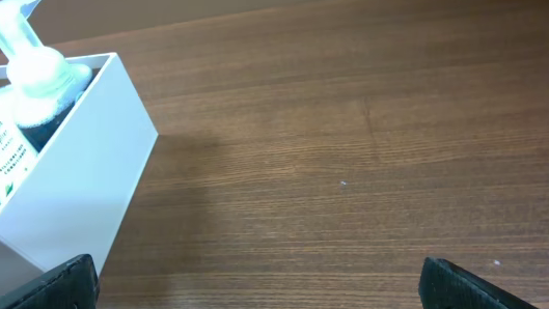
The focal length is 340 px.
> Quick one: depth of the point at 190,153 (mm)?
Somewhere near 343 mm.
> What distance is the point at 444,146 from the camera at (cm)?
The depth is 30.2 cm.
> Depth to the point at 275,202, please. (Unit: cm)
Maybe 28.6 cm.
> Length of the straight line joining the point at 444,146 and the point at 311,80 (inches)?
It comes to 6.7 in.
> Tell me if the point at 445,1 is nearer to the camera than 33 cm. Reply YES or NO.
NO
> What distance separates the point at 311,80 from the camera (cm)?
I'd estimate 40.4 cm.
